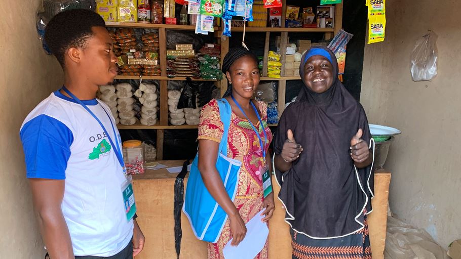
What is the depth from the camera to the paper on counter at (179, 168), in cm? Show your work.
Opposite edges: (166, 169), (191, 165)
Physical size parallel to the image plane ≈ 16.6 cm
Size in pixels = √((191 − 166)² + (169 − 165)²) = 25 px
Focal length ≈ 330 px
Depth = focal length × physical size / size in pixels = 330 × 16.6 / 25 = 219.1 cm
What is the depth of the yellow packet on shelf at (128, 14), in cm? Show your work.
Opposite edges: (116, 14), (137, 14)
Physical size parallel to the image plane ≈ 19.6 cm
Size in pixels = 137 − 116 = 21 px
Depth = focal length × physical size / size in pixels = 330 × 19.6 / 21 = 308.0 cm
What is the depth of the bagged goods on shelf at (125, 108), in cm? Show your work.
Opposite edges: (117, 108), (133, 108)
Physical size parallel to the image plane ≈ 17.8 cm
Size in pixels = 133 − 117 = 16 px
Depth = focal length × physical size / size in pixels = 330 × 17.8 / 16 = 367.1 cm
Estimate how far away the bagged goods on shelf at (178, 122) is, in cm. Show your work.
Opposite edges: (169, 122), (185, 121)
Physical size parallel to the image plane ≈ 17.6 cm
Size in pixels = √((185 − 169)² + (122 − 121)²) = 16 px
Depth = focal length × physical size / size in pixels = 330 × 17.6 / 16 = 363.0 cm
